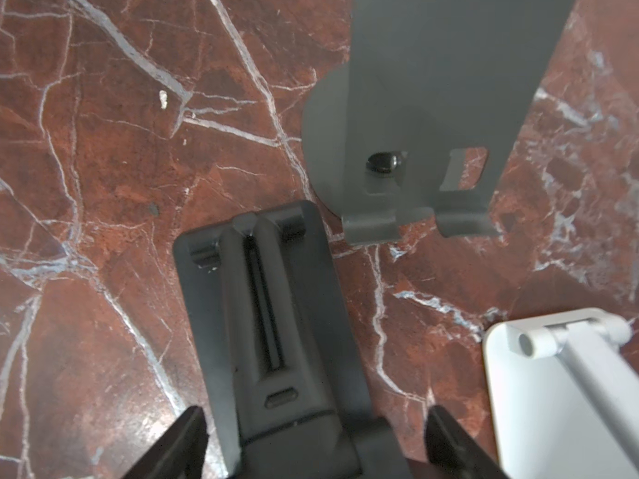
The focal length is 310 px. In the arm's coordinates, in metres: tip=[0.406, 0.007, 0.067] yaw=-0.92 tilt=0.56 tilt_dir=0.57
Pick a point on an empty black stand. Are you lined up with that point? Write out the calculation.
Empty black stand: pixel (259, 308)
Going straight down, the gripper lands at: (314, 428)
Gap right in the picture: about -0.017 m
Gap up in the picture: about 0.033 m
Picture right, in the arm's axes = (cos(yaw), sin(yaw)) = (cos(-0.92), sin(-0.92)) = (0.606, -0.796)
Picture up, in the arm's axes = (-sin(yaw), cos(yaw)) = (0.796, 0.606)
Move = gap right * picture right + gap up * picture up = -0.017 * (0.606, -0.796) + 0.033 * (0.796, 0.606) = (0.016, 0.034) m
New position = tip + move = (0.406, 0.007) + (0.016, 0.034) = (0.422, 0.041) m
Distance to move = sqrt(0.016^2 + 0.034^2) = 0.038 m
Lined up (within 0.02 m)? 0.038 >= 0.02, so no
